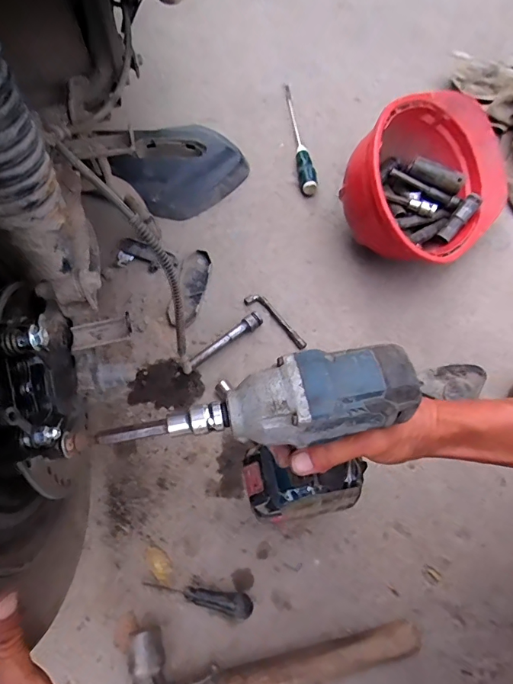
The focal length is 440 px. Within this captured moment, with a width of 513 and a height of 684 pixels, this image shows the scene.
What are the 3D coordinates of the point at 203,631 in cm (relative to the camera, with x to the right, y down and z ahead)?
(-6.0, 32.7, 49.0)

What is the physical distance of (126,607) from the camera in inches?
19.87

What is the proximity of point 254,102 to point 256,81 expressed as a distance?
0.183 ft

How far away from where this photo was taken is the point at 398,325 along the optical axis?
65.7cm

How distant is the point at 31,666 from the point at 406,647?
0.384 m

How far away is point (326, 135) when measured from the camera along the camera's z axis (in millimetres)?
833

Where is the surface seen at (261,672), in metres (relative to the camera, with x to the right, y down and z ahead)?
(0.005, 0.343, 0.452)

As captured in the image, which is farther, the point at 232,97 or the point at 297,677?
the point at 232,97

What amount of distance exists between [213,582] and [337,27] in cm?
103.5

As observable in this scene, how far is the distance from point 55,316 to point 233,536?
1.137ft

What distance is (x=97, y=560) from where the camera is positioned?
20.69 inches

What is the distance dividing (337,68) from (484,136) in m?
0.354

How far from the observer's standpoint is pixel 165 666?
0.475m

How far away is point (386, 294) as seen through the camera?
2.225ft

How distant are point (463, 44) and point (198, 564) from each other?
3.499 feet

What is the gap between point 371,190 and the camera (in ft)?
1.789

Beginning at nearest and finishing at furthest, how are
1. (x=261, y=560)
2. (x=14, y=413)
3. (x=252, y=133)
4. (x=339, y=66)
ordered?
1. (x=14, y=413)
2. (x=261, y=560)
3. (x=252, y=133)
4. (x=339, y=66)

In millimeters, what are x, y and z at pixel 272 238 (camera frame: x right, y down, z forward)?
(25, -169, 724)

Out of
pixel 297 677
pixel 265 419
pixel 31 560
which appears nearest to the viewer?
pixel 265 419

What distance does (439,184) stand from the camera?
677 millimetres

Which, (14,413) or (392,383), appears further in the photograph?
(392,383)

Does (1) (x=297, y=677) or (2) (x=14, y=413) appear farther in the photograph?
(1) (x=297, y=677)

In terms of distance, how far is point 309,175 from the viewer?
2.464ft
